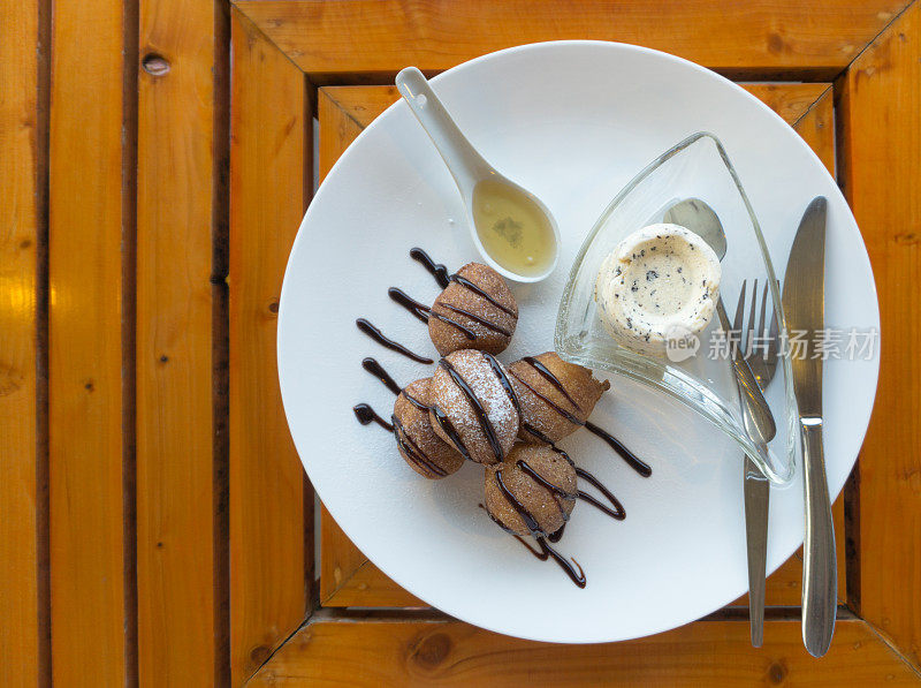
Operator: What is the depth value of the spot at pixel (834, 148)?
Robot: 0.396 m
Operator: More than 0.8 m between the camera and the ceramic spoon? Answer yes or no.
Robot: no
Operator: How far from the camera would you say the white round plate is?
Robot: 0.383 m
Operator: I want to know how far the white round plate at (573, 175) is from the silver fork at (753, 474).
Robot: 0.162 m
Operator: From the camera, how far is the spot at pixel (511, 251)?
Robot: 0.382 m
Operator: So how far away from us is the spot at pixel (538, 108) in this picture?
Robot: 0.379 m
